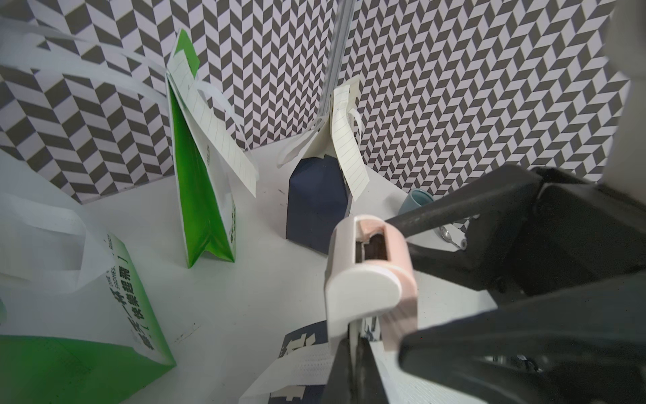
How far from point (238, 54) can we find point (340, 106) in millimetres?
314

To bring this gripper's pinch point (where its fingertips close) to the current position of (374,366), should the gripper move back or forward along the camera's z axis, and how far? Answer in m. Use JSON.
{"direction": "back", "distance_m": 0.021}

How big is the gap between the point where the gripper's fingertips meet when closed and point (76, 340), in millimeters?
207

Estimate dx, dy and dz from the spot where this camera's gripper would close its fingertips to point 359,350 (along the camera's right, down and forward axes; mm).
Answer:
(6, -5, -12)

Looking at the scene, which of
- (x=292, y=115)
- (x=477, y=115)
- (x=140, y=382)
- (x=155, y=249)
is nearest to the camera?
(x=140, y=382)

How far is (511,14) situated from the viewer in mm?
448

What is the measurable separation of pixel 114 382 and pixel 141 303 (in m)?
0.078

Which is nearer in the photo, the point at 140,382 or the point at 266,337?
the point at 140,382

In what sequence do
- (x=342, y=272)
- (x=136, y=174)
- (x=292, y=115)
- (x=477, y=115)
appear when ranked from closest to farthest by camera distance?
(x=342, y=272), (x=136, y=174), (x=477, y=115), (x=292, y=115)

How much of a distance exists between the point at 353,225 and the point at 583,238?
0.295ft

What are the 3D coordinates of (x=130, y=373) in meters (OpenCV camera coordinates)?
(-0.215, 0.148, 0.226)

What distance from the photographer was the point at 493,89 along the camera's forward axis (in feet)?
1.690

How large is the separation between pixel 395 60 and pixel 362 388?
70.2 centimetres

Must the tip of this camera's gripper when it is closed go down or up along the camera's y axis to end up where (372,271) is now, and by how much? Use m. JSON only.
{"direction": "up", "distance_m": 0.032}

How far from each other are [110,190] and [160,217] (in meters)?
0.118

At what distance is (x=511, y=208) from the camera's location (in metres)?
0.112

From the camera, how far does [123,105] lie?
0.363 meters

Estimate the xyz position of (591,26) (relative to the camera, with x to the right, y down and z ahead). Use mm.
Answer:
(441, -320, 401)

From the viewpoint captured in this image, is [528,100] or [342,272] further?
[528,100]

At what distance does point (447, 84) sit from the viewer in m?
0.560

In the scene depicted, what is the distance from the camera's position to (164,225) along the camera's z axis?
38.7cm

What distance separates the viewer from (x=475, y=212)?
112 mm

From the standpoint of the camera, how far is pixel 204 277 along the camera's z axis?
1.158ft

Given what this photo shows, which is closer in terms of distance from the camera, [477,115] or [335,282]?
[335,282]

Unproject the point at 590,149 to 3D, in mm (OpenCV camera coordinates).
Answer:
(519, -135, 473)

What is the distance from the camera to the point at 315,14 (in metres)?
0.548

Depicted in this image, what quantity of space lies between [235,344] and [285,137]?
55.9 centimetres
